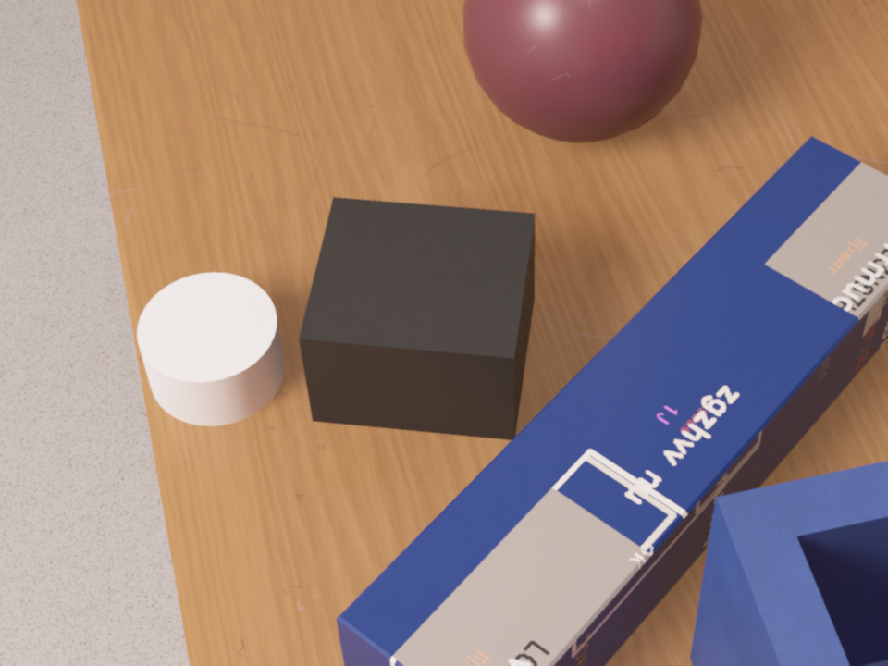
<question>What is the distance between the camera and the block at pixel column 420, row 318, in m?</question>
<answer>0.46 metres.</answer>
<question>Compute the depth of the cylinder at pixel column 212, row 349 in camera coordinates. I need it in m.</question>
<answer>0.48 metres.</answer>
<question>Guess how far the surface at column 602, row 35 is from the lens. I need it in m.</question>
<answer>0.49 metres.</answer>
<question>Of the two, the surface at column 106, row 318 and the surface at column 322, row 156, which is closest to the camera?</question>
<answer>The surface at column 322, row 156.</answer>
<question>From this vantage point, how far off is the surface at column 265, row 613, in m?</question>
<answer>0.45 metres.</answer>
